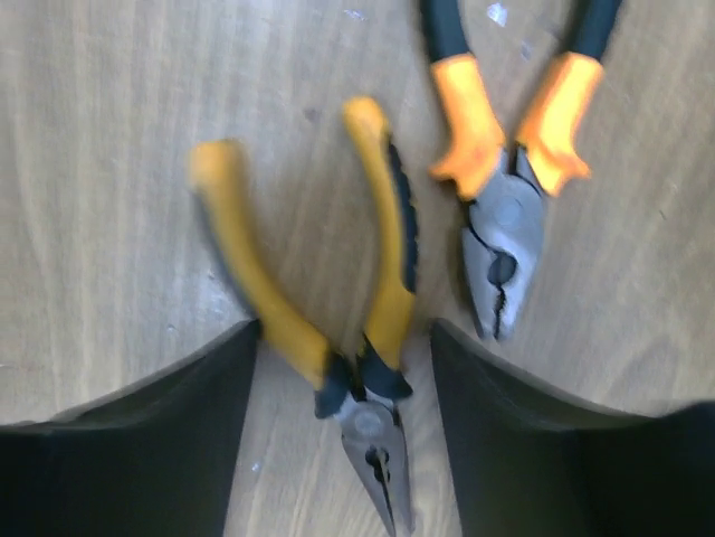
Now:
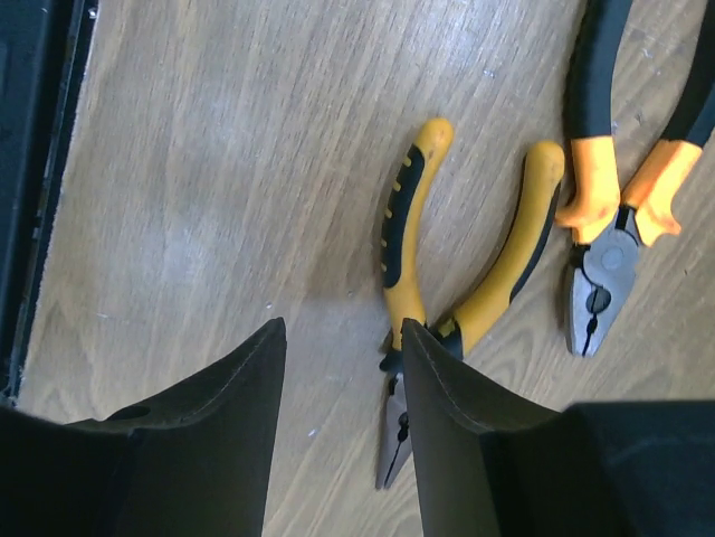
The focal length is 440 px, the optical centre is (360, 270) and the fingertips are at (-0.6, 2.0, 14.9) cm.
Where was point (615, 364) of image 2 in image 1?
[598, 340]
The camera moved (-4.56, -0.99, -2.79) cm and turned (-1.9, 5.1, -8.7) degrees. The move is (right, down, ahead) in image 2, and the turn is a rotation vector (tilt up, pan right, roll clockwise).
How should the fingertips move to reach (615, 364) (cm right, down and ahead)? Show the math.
Match in image 1: (598, 340)
Lens distortion: small
Without the rotation = (598, 340) rotated by (1.9, -5.1, 8.7) degrees = (537, 353)
Shift in x = 537 - 615 = -78 px
Pixels from centre = 537 - 360 = 177 px
Depth = (focal length * move right - pixels from centre * move ahead) / shift = (440 * (-4.56) - 177 * (-2.79)) / (-78) = (-2006.4 - (-493.83)) / (-78) = -1512.57 / (-78) = 19.4 cm
Right of the camera = (x - centre x) * depth / focal length = (615 - 360) * 19.4 / 440 = 11.2 cm
Down from the camera = (y - centre y) * depth / focal length = (364 - 270) * 19.4 / 440 = 4.1 cm
Offset = (right, down, depth) - fingertips = (11.2, 4.1, 19.4) - (-0.6, 2.0, 14.9) = (11.8, 2.1, 4.5) cm
Between the fingers? no
